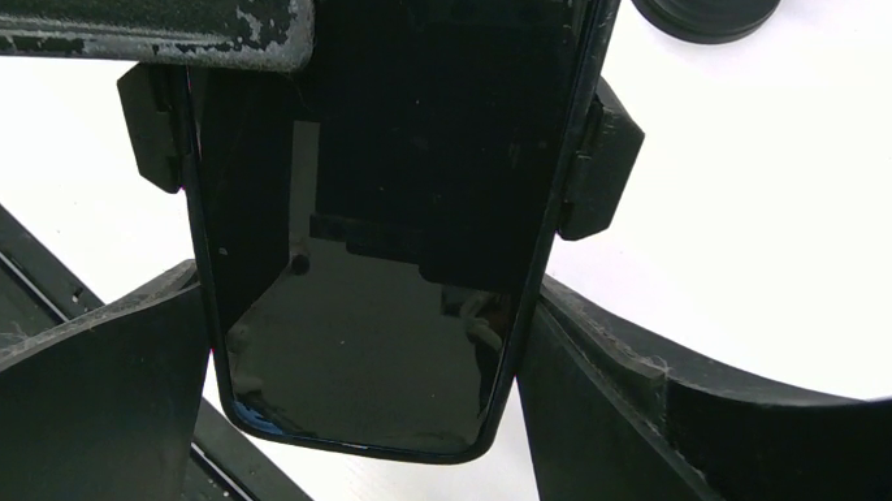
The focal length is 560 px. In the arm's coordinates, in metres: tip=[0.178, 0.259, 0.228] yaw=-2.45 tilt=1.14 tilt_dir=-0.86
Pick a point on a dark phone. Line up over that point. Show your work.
Dark phone: at (381, 159)
Going straight down, the gripper lands at: (362, 277)
Gap right in the image ~ 0.007 m
Gap up in the image ~ 0.013 m
Image right, in the arm's axes = (cos(yaw), sin(yaw)) = (cos(-2.45), sin(-2.45)) = (-0.770, -0.638)
Image up, in the arm's axes = (-sin(yaw), cos(yaw)) = (0.638, -0.770)
Move = gap right * image right + gap up * image up = 0.007 * (-0.770, -0.638) + 0.013 * (0.638, -0.770) = (0.003, -0.014) m
Target = tip + move = (0.178, 0.259) + (0.003, -0.014) = (0.181, 0.245) m
Length of the move = sqrt(0.003**2 + (-0.014)**2) = 0.014 m
Lined up already (within 0.02 m)? 0.014 < 0.02, so yes
